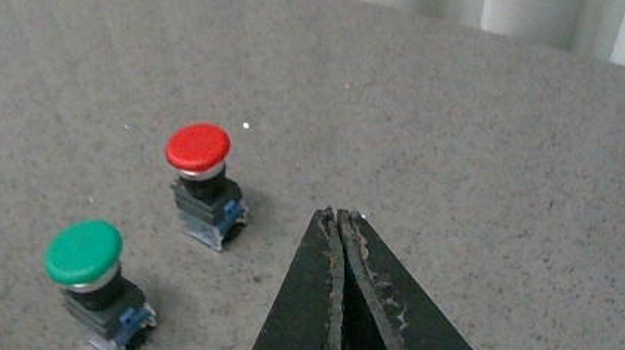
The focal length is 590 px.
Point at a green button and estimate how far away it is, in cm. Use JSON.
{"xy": [83, 251], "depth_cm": 29.1}
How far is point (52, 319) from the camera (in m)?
0.350
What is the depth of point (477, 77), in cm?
51.7
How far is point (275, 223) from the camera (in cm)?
40.1
